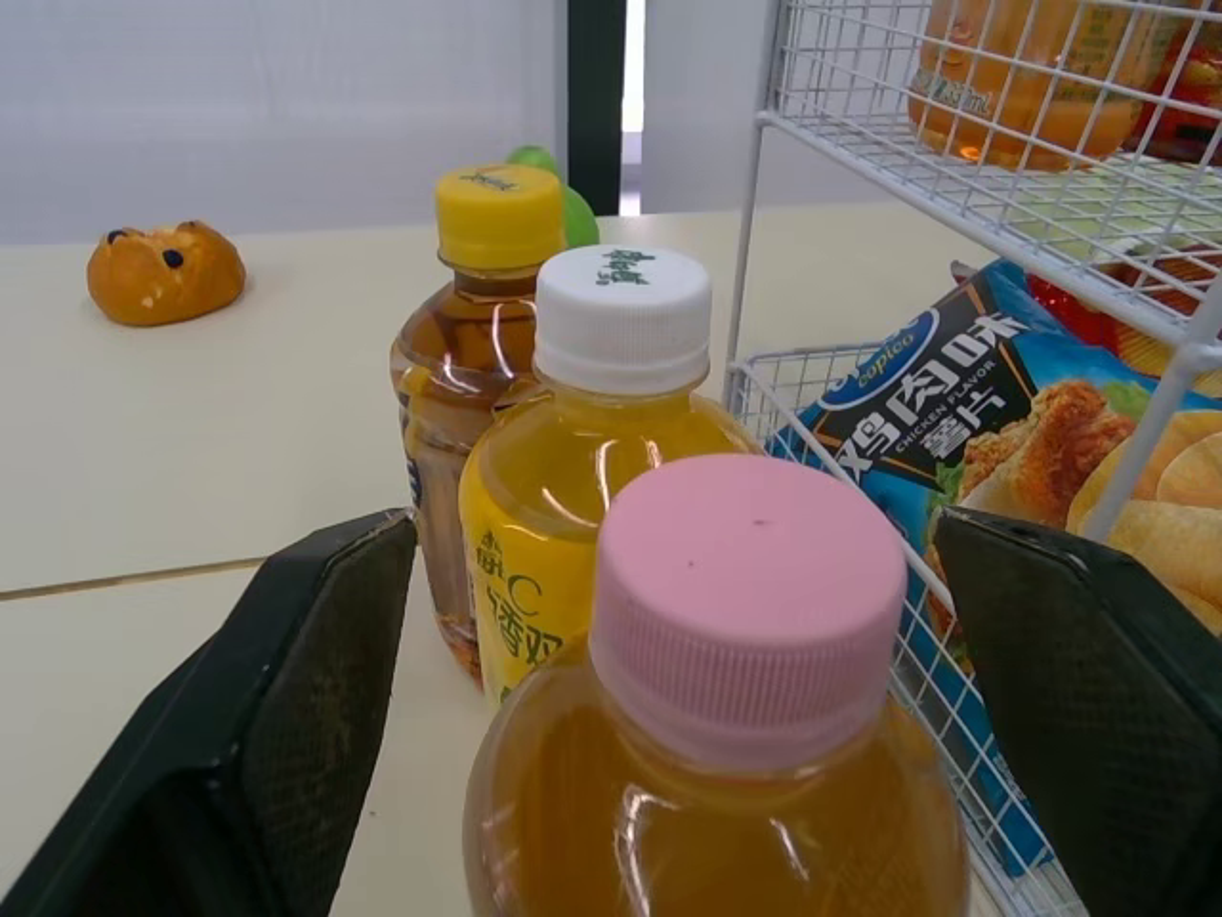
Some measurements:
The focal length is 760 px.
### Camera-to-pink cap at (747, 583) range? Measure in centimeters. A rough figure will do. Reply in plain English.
Its depth is about 7 centimeters.

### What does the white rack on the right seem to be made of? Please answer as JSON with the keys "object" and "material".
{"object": "white rack", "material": "metal wire"}

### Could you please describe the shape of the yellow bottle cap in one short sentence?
The yellow cap is a short cylinder with a flat, round top.

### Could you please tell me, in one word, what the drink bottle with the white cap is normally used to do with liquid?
Hold

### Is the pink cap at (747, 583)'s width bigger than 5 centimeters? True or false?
False.

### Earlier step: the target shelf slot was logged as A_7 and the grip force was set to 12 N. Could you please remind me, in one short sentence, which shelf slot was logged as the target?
The target shelf slot was logged as A_7.

